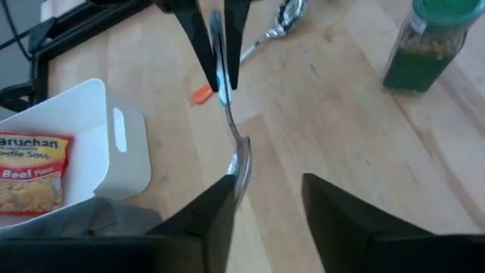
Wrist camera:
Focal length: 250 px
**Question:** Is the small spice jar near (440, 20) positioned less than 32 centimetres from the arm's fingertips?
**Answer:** yes

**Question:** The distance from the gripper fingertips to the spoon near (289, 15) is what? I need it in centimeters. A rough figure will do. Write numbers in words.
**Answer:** twenty-eight centimetres

